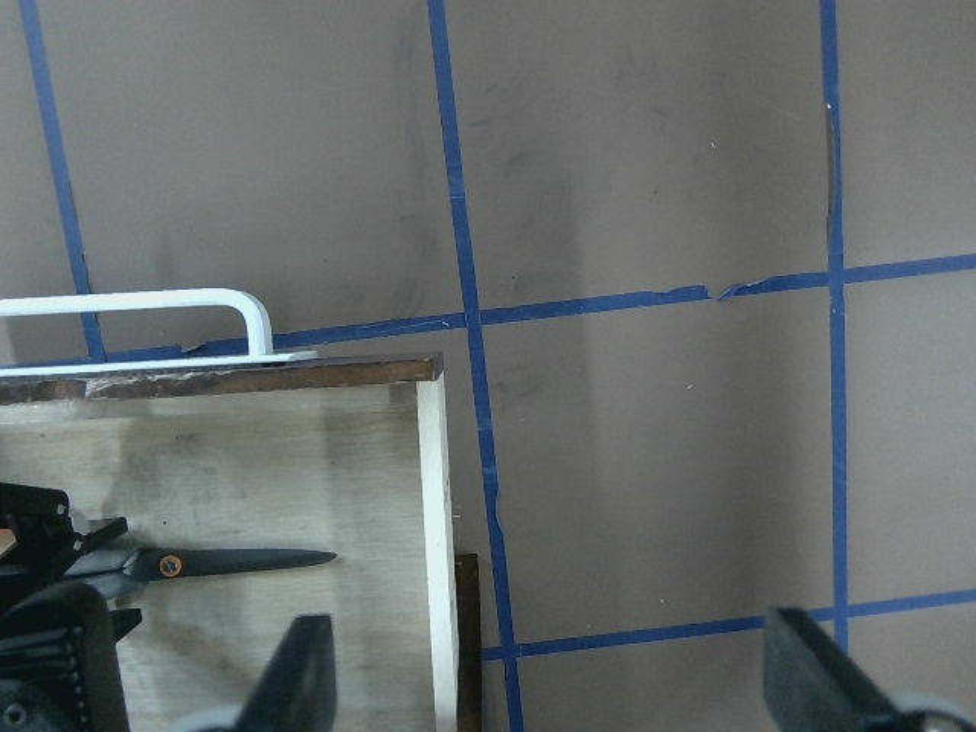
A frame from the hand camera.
- What's the along-axis gap between the gripper tips and the blade @ 154,565?
- Still 18.2 cm.
- What's the lateral misalignment of the white bar handle @ 246,304 relative to the jaws?
- Just about 11.9 cm left.
- In the picture from the camera on the wrist, what's the up/down difference between the white bar handle @ 246,304 and the gripper's direction line?
- It's 7.2 cm up.
- is the blade @ 154,565 on the gripper's right side
Return a boolean.
- False
